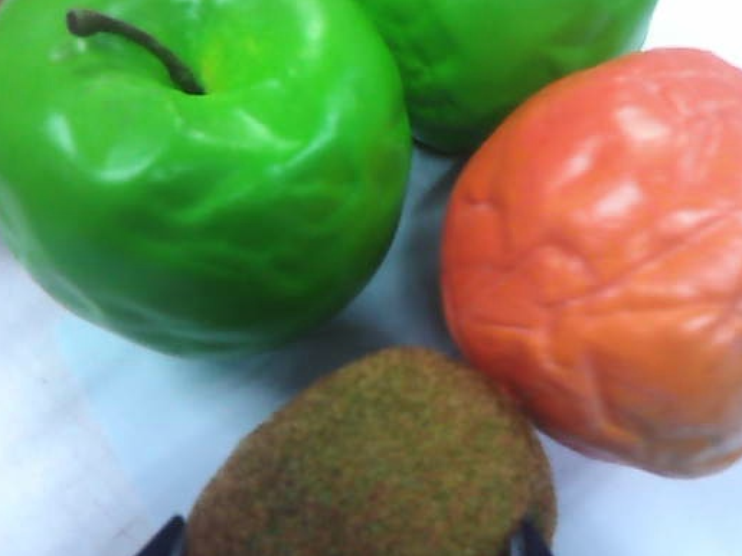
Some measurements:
Query: For alignment with the orange at (651,238), would you move the gripper left or right?
Result: right
